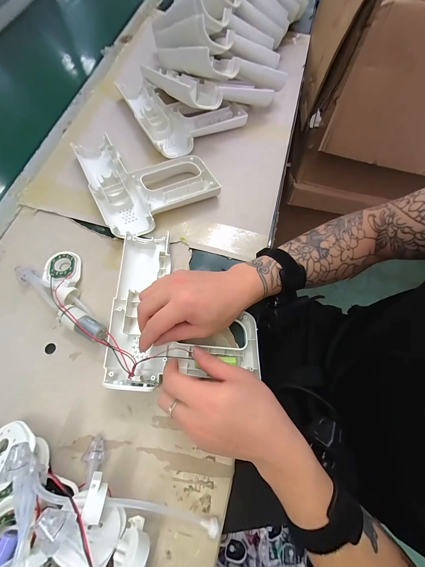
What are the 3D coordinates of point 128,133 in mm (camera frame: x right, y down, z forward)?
(-167, -297, 448)

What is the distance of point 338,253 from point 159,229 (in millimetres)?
260

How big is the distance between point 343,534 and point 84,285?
0.388 metres

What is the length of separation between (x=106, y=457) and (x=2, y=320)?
22.8cm

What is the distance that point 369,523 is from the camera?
0.688ft

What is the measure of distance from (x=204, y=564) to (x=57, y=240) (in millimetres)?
441

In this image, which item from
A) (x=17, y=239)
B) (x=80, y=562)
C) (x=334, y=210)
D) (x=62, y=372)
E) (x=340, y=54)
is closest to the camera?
(x=80, y=562)

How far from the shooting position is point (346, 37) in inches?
14.84

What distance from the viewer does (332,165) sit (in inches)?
23.97

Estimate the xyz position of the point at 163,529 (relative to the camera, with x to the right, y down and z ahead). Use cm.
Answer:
(-5.1, 25.7, 23.6)

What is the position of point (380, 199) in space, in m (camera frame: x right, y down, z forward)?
(0.491, -0.245, 0.658)

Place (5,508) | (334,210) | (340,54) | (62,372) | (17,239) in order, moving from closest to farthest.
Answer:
(5,508) → (62,372) → (17,239) → (340,54) → (334,210)

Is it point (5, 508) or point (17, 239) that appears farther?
point (17, 239)

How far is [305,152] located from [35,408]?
73.2 cm

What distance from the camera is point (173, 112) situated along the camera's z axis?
17.04 inches

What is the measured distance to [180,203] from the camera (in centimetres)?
35.6

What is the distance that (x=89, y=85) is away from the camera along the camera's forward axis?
1.625 feet

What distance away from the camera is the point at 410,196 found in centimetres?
26.5

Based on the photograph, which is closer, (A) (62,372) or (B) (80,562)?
(B) (80,562)

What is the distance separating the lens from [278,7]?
480mm

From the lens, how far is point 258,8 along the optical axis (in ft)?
1.437

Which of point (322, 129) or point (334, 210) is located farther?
point (334, 210)

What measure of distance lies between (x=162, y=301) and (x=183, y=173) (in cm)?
26.6
